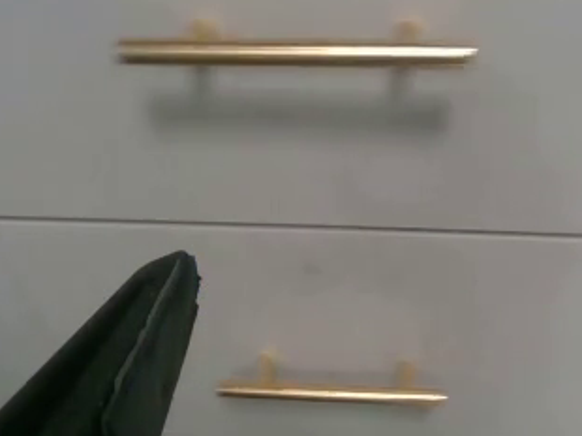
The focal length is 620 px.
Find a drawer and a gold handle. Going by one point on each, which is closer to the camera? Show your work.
Drawer: pixel (552, 140), depth ≈ 33.0 cm
Gold handle: pixel (198, 49), depth ≈ 27.3 cm
Comparison: 27.3 < 33.0
Closer: gold handle
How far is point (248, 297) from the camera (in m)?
0.422
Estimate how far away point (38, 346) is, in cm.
46.3
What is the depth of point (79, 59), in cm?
30.6
